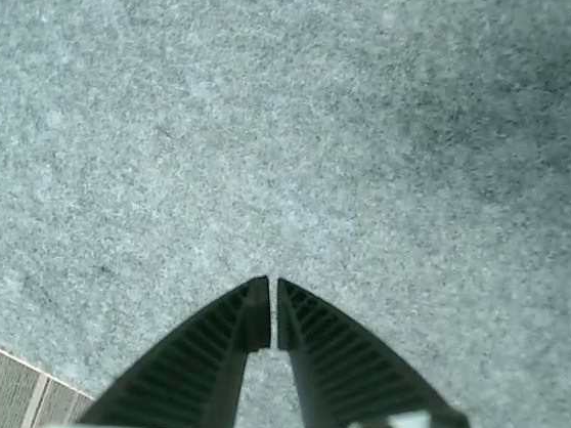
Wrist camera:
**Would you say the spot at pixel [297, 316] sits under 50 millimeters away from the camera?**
no

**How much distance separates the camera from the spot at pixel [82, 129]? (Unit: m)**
0.232

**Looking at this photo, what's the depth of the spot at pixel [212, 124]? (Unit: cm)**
22.1

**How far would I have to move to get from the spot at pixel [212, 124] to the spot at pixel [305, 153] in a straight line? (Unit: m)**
0.047

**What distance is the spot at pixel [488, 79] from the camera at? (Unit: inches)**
7.7

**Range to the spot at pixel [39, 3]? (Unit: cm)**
22.0

